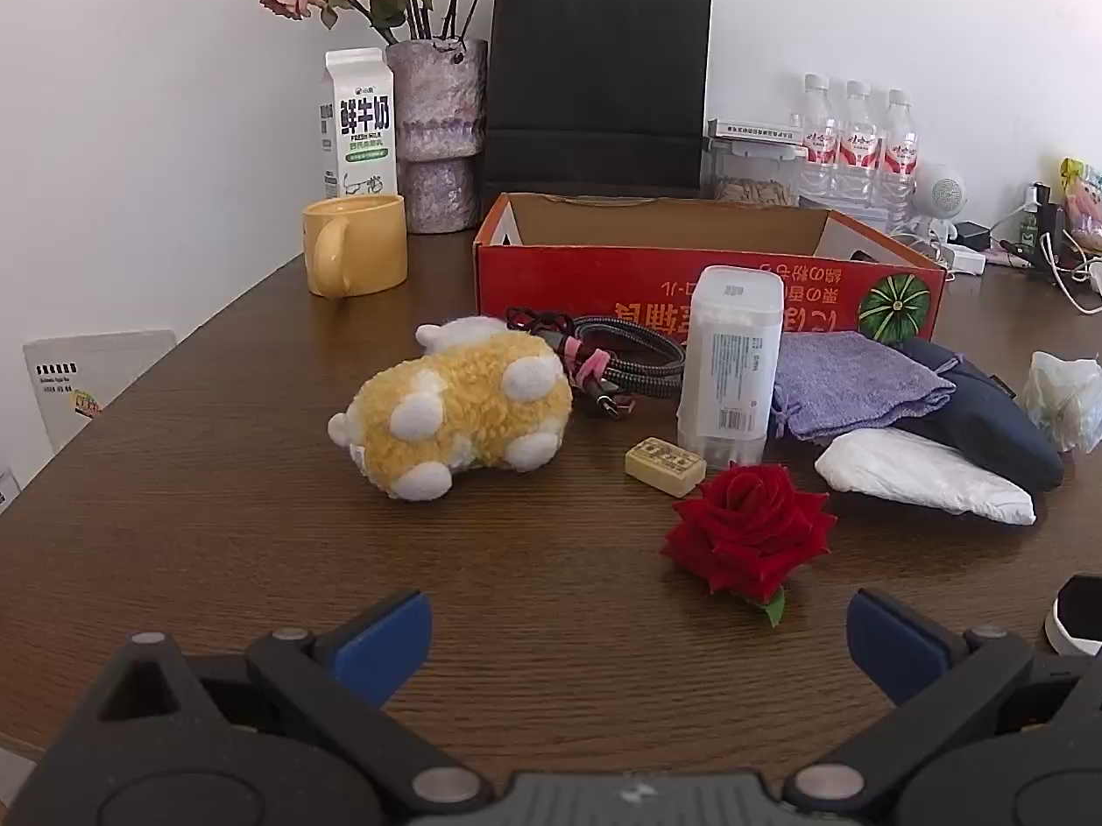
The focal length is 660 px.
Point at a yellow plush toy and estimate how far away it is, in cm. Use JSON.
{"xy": [485, 395], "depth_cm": 26.7}
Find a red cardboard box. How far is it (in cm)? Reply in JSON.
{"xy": [632, 260], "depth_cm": 39.7}
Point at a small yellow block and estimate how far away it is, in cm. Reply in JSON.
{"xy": [655, 462], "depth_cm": 28.9}
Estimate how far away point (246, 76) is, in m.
0.70
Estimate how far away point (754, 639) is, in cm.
21.5
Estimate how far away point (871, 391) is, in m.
0.33
